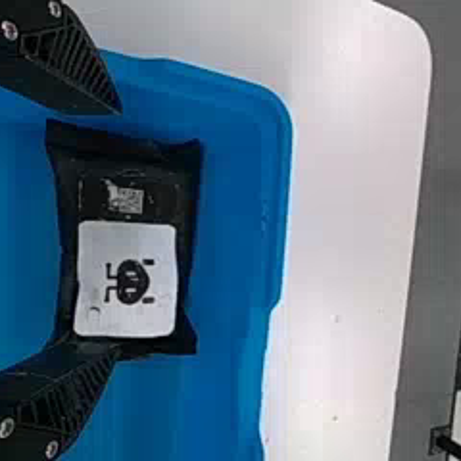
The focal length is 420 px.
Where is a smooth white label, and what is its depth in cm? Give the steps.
Pixel: (125, 256)
Edge pixels: (125, 336), (129, 223)
Span in the image = sqrt((129 - 125)**2 + (336 - 223)**2) = 113 px
Actual span ~ 6.3 cm
Depth = focal length * actual span / span in the image = 420 * 6.3 / 113 = 23.4 cm
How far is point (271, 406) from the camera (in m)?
0.323
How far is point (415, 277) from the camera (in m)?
1.438
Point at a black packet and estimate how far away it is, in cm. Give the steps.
Pixel: (129, 177)
Edge pixels: (61, 239), (192, 242)
Span in the image = sqrt((192 - 61)**2 + (242 - 239)**2) = 131 px
Actual span ~ 7.2 cm
Depth = focal length * actual span / span in the image = 420 * 7.2 / 131 = 23.1 cm
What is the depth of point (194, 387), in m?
0.267
